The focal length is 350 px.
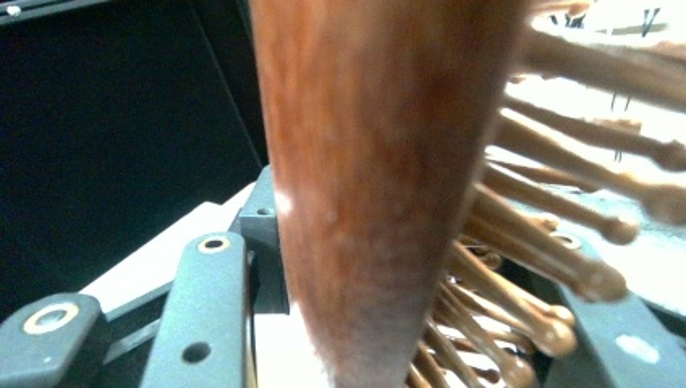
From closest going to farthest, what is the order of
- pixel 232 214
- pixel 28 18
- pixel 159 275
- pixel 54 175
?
1. pixel 159 275
2. pixel 232 214
3. pixel 28 18
4. pixel 54 175

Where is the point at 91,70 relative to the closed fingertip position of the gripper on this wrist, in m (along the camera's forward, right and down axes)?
(0.817, -0.678, -0.335)

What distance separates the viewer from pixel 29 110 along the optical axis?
0.876m

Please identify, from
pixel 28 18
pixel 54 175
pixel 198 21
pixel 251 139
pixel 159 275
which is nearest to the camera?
pixel 159 275

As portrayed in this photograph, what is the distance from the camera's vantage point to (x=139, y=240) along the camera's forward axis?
1.144m

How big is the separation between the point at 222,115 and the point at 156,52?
273mm

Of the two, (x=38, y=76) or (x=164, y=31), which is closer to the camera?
(x=38, y=76)

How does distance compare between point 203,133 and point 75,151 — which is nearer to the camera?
point 75,151

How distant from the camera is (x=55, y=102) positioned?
2.963ft

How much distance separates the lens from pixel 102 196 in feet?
3.407

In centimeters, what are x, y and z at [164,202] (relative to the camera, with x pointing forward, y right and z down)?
(115.8, -58.9, 3.1)

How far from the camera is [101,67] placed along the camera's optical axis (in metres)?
0.942

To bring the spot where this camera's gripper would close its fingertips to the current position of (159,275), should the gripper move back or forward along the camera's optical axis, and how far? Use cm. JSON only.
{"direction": "forward", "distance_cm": 31.6}

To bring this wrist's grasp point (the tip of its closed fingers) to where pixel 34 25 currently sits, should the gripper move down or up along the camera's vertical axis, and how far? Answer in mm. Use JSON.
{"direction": "up", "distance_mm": 407}

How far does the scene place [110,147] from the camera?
3.327ft

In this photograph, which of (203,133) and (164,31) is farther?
(203,133)

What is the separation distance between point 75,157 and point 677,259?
1.240 meters

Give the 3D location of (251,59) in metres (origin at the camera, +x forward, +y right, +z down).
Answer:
(1.207, -0.313, -0.463)

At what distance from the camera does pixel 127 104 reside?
1006 mm

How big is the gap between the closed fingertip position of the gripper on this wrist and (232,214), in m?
0.432

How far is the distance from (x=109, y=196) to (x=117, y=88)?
1.053 feet

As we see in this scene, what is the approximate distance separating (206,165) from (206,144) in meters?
0.074

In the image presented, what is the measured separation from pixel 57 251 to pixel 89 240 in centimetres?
8.1

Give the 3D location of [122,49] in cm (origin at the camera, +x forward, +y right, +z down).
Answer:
(96.0, -60.6, -39.7)

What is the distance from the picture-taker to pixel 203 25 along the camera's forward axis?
1085 mm

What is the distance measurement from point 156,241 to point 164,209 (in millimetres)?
742

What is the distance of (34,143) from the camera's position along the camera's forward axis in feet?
2.963
